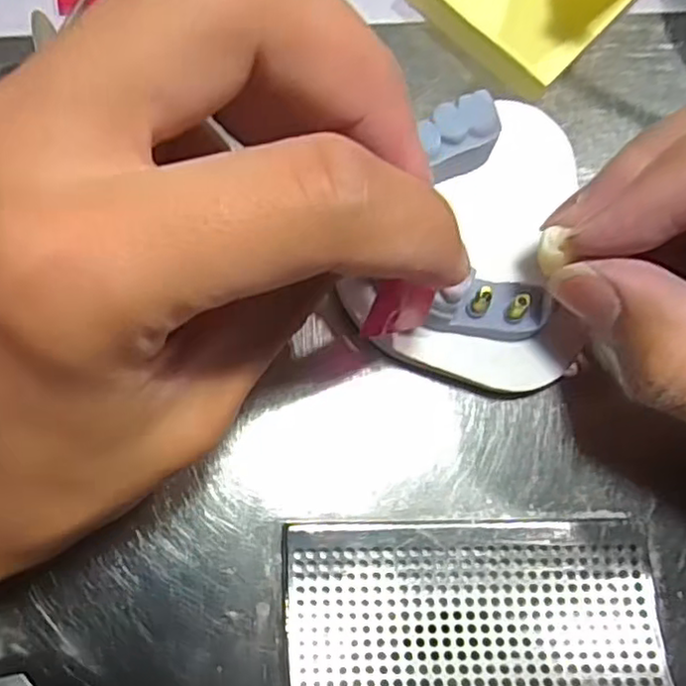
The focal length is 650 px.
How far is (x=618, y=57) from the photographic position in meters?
0.231

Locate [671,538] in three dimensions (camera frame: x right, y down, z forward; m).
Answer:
(0.091, 0.059, 0.194)

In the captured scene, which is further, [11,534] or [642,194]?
[642,194]

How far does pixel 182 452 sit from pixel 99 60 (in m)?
0.071

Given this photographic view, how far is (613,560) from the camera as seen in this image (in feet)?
0.599

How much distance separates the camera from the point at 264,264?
0.104 metres

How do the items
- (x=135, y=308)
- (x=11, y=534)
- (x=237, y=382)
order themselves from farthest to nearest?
(x=237, y=382) → (x=11, y=534) → (x=135, y=308)

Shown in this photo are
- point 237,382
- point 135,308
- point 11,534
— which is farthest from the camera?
point 237,382

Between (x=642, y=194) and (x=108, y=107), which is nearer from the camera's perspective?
(x=108, y=107)

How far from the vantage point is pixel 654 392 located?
6.04 inches

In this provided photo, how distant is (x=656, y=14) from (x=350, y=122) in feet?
0.491

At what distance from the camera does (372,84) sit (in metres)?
0.126

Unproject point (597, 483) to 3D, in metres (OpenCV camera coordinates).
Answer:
(0.069, 0.043, 0.194)

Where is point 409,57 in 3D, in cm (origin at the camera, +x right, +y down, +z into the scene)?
(1.6, -8.0, 22.3)

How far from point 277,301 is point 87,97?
53 millimetres

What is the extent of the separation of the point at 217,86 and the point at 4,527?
0.294 feet

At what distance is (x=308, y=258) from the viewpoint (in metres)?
0.107

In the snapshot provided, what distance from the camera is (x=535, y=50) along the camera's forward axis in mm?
217

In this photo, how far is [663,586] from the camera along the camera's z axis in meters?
0.189

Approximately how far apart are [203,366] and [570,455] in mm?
115

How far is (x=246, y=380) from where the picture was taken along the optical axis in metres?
0.142

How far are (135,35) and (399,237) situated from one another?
5.0 cm
